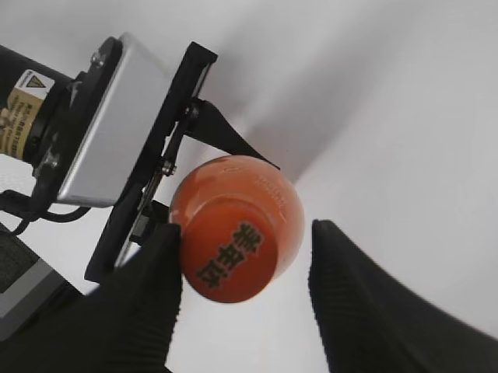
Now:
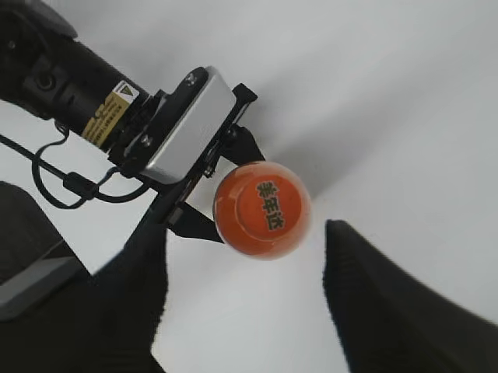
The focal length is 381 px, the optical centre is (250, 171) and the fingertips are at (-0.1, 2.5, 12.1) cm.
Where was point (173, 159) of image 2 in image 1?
[95, 180]
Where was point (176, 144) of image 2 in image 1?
[92, 158]
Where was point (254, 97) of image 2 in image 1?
[214, 56]
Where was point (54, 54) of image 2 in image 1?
out of view
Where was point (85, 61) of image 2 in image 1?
out of view
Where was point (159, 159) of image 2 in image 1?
[72, 185]
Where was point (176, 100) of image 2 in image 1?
[84, 93]
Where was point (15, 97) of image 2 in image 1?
out of view
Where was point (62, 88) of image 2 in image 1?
out of view
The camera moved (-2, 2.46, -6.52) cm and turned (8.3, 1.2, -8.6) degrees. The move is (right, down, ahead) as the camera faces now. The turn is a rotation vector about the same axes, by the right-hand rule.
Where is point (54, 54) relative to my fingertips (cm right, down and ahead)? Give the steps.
In image 1: out of view, so can't triangulate
Depth ~ 25.2 cm
Right of the camera ~ -12.8 cm
Down from the camera ~ -7.7 cm
From the fingertips = (right, down, depth) - fingertips = (-12.8, -7.7, 25.2) - (-0.1, 2.5, 12.1) = (-12.7, -10.2, 13.1) cm
Between the fingers? no
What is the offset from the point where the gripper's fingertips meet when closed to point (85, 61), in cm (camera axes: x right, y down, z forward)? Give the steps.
In image 1: out of view, so can't triangulate
Depth ~ 26.5 cm
Right of the camera = (x - centre x) * depth / focal length = (85 - 250) * 26.5 / 381 = -11.5 cm
Down from the camera = (y - centre y) * depth / focal length = (61 - 171) * 26.5 / 381 = -7.7 cm
From the fingertips = (right, down, depth) - fingertips = (-11.5, -7.7, 26.5) - (-0.1, 2.5, 12.1) = (-11.4, -10.2, 14.4) cm
Between the fingers? no
